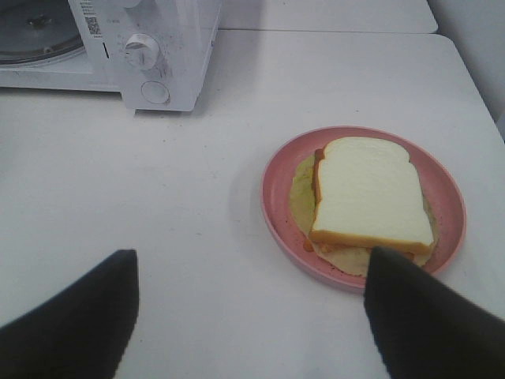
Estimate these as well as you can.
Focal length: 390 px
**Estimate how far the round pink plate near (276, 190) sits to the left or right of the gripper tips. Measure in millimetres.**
right: 34 mm

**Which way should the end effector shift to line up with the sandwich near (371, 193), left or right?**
right

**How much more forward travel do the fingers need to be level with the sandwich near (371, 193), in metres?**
0.259 m

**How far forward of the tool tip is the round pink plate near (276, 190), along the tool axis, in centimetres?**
30.9 cm

